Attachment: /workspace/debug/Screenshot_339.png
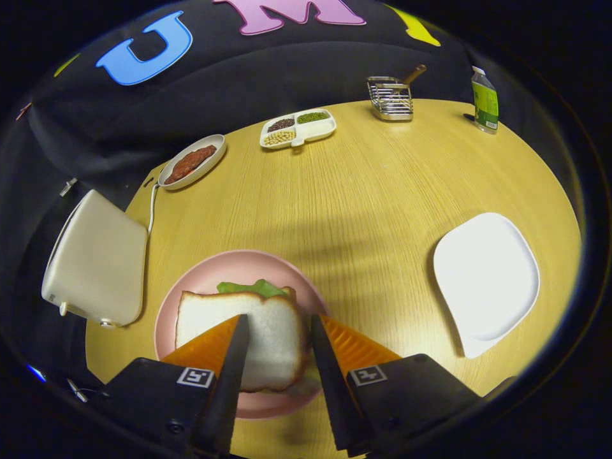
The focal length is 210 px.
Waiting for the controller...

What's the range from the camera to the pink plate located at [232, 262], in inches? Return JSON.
{"value_in": 8.7}
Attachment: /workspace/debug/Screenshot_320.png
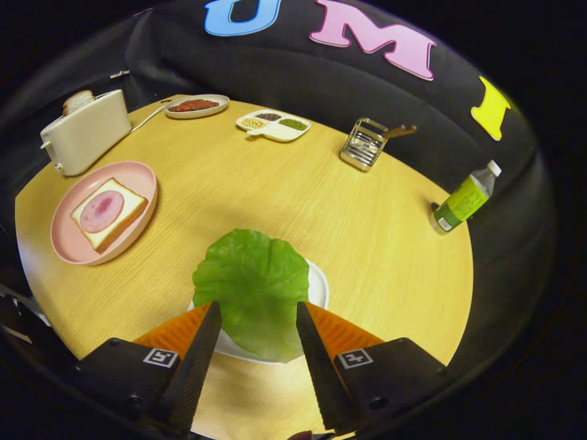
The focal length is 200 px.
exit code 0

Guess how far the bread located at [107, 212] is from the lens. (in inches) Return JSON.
{"value_in": 7.2}
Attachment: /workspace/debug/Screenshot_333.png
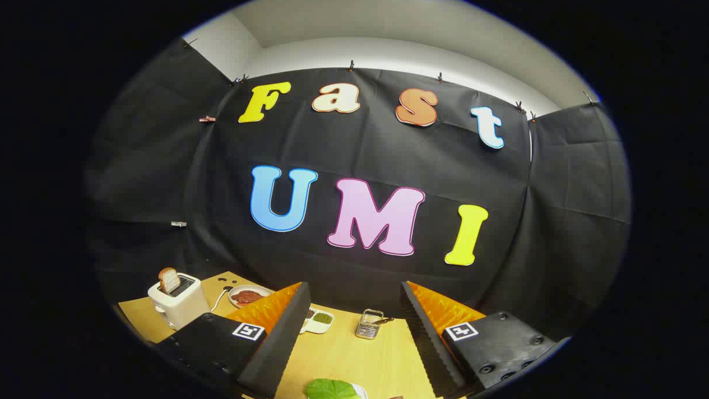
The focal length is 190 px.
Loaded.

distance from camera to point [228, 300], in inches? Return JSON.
{"value_in": 21.3}
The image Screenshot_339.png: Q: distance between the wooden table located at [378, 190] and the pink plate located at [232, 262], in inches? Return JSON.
{"value_in": 8.1}
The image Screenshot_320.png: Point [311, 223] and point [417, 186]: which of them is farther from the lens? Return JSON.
{"value": "point [417, 186]"}
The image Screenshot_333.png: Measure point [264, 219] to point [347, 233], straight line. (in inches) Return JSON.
{"value_in": 15.4}
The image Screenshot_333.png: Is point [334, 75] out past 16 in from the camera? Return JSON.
{"value": true}
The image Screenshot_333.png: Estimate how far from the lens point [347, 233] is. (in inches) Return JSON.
{"value_in": 28.7}
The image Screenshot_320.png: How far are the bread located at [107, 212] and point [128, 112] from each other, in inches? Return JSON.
{"value_in": 39.1}
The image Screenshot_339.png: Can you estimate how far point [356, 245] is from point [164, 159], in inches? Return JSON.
{"value_in": 29.4}
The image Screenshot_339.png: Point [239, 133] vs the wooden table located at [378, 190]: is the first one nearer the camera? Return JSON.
{"value": false}
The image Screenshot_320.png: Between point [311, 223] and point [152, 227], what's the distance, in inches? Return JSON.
{"value_in": 8.9}
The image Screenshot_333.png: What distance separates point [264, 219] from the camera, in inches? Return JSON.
{"value_in": 31.1}
